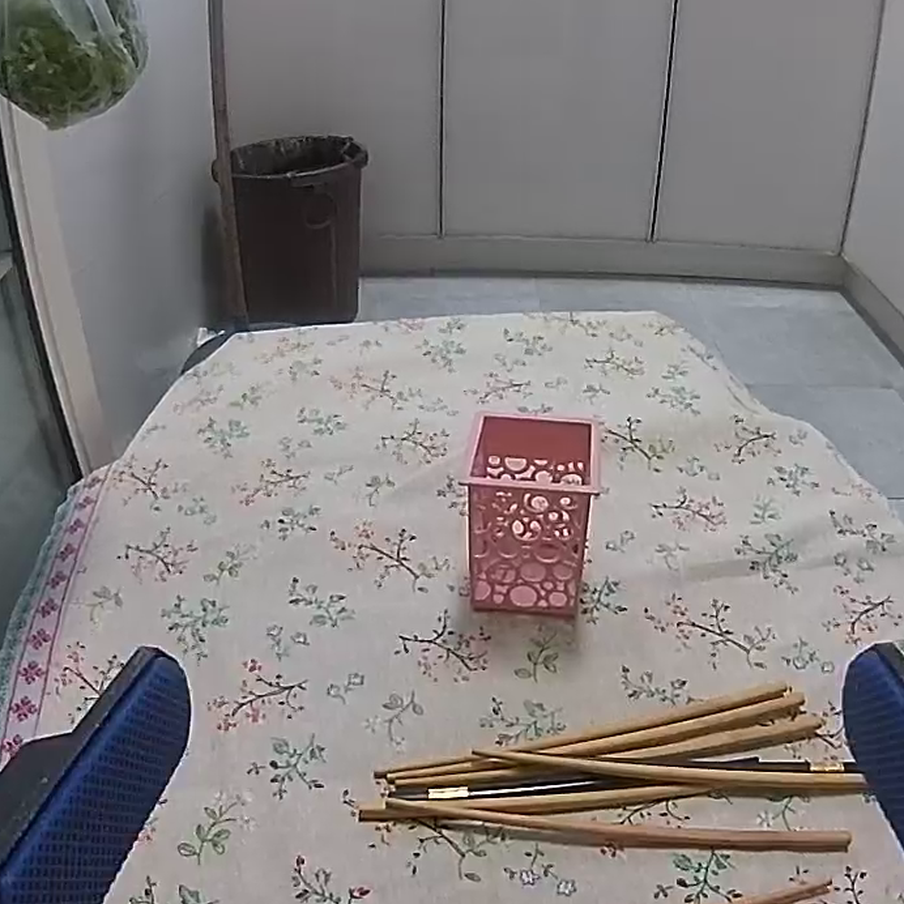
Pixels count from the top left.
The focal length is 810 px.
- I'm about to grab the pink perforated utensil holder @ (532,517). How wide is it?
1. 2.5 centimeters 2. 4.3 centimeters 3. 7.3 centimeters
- 3. 7.3 centimeters
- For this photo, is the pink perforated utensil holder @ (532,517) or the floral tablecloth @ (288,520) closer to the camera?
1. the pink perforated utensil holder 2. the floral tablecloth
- 1. the pink perforated utensil holder
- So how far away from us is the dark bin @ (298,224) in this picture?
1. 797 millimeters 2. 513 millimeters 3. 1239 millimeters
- 3. 1239 millimeters
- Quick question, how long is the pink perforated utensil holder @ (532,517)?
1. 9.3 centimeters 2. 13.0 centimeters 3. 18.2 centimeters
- 2. 13.0 centimeters
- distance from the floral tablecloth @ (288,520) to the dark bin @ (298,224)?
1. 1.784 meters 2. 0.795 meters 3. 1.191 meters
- 2. 0.795 meters
